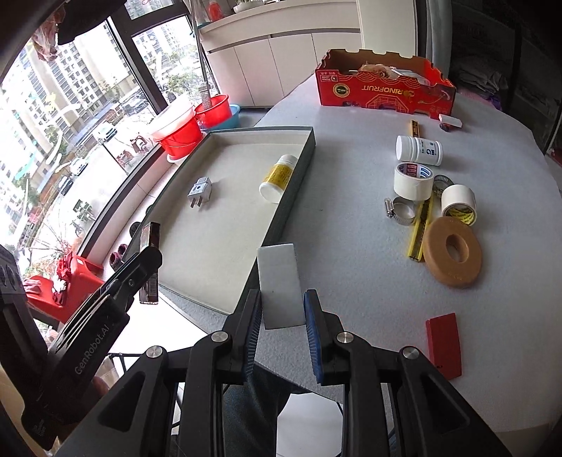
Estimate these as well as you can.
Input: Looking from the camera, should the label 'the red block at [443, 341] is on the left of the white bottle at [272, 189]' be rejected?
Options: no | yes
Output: yes
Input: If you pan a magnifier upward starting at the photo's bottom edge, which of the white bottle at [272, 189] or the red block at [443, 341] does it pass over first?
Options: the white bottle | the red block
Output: the red block
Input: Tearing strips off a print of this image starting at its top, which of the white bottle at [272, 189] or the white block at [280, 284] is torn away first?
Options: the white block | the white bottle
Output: the white bottle
